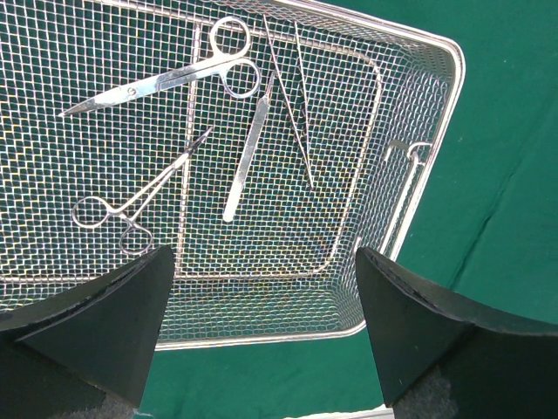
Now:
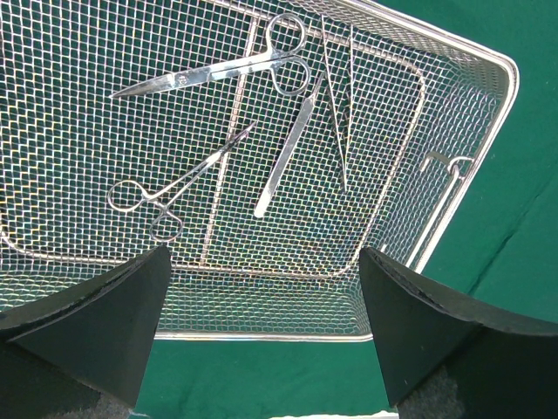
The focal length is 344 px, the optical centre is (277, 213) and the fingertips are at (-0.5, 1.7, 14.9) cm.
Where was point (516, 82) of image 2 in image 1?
[462, 63]
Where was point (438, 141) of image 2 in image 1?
[399, 129]
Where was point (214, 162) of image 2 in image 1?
[175, 171]
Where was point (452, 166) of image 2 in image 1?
[411, 152]
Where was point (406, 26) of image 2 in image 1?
[348, 20]
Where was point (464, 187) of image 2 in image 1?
[425, 172]
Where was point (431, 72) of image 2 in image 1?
[384, 61]
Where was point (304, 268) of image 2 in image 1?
[283, 268]
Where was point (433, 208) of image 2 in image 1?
[399, 196]
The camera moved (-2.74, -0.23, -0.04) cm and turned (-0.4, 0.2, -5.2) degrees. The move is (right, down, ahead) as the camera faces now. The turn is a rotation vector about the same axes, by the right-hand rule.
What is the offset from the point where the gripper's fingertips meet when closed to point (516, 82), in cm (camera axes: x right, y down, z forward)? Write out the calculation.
In image 1: (462, 63)
Lens distortion: small
With the camera's turn undone = (462, 63) rotated by (0.4, -0.2, 5.2) degrees = (474, 78)
Parallax in x = 474 - 516 = -42 px
Pixels from centre = 474 - 277 = 197 px
Depth = (focal length × move right - pixels from centre × move ahead) / parallax = (344 × (-2.74) - 197 × (-0.04)) / (-42) = (-942.56 - (-7.88)) / (-42) = -934.68 / (-42) = 22.3 cm
Right of the camera ≈ 15.8 cm
Down from the camera ≈ -8.6 cm
From the fingertips = (right, down, depth) - fingertips = (15.8, -8.6, 22.3) - (-0.5, 1.7, 14.9) = (16.3, -10.3, 7.4) cm
Between the fingers? no
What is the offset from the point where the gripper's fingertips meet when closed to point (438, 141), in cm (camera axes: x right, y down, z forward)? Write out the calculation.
In image 1: (399, 129)
Lens distortion: small
With the camera's turn undone = (399, 129) rotated by (0.4, -0.2, 5.2) degrees = (405, 138)
Parallax in x = 405 - 438 = -33 px
Pixels from centre = 405 - 277 = 128 px
Depth = (focal length × move right - pixels from centre × move ahead) / parallax = (344 × (-2.74) - 128 × (-0.04)) / (-33) = (-942.56 - (-5.12)) / (-33) = -937.44 / (-33) = 28.4 cm
Right of the camera = (x - centre x) × depth / focal length = (438 - 277) × 28.4 / 344 = 13.3 cm
Down from the camera = (y - centre y) × depth / focal length = (141 - 213) × 28.4 / 344 = -5.9 cm
From the fingertips = (right, down, depth) - fingertips = (13.3, -5.9, 28.4) - (-0.5, 1.7, 14.9) = (13.8, -7.6, 13.5) cm
Between the fingers? no
